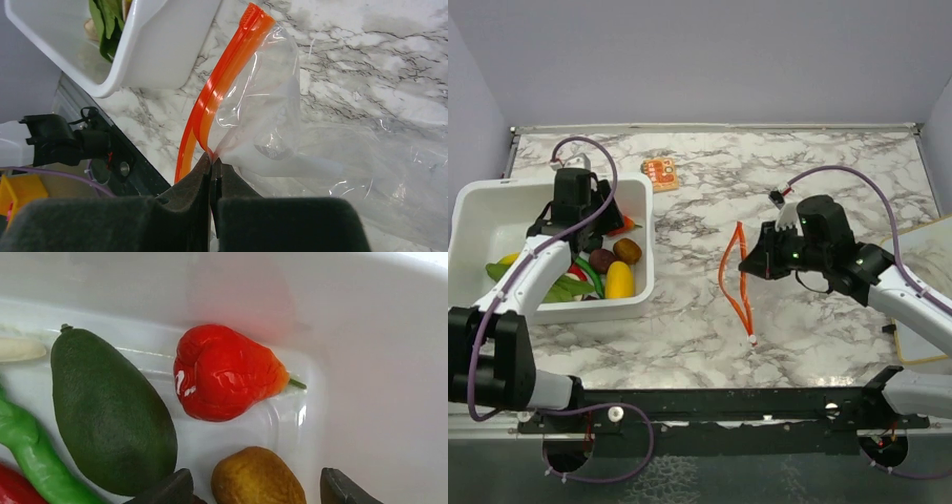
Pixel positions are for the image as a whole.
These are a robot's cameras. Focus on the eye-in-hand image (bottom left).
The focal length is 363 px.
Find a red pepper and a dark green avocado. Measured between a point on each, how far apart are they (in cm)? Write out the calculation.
Red pepper: at (225, 372), depth ≈ 20.0 cm
Dark green avocado: at (112, 410), depth ≈ 18.7 cm
Difference across the image ≈ 6.1 cm
Depth difference = 20.0 − 18.7 = 1.3 cm
Distance = √(difference across the image² + depth difference²) = √(6.1² + 1.3²) = 6.2 cm
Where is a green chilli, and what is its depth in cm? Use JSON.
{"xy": [25, 439], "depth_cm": 20.5}
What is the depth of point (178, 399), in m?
0.226
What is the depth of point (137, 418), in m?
0.193
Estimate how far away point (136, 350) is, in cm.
23.7
